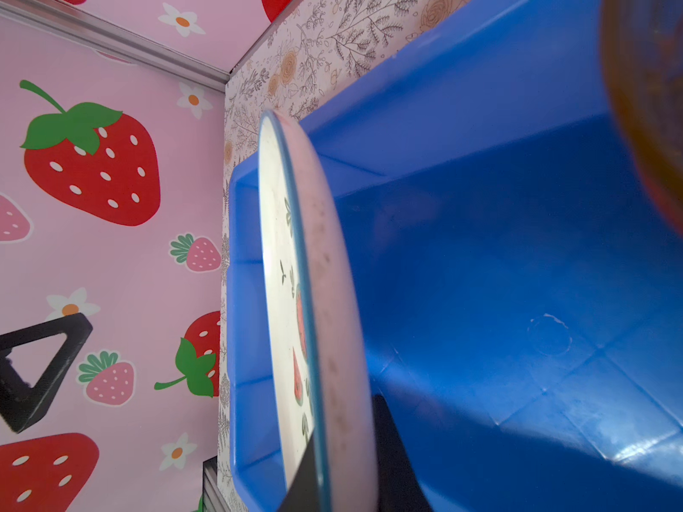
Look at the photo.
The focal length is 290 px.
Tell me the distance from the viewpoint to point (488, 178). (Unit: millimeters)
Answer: 174
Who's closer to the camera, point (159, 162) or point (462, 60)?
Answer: point (462, 60)
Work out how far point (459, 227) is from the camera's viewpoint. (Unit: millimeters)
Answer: 189
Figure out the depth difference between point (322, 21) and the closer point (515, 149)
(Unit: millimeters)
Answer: 157
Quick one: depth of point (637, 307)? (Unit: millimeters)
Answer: 124
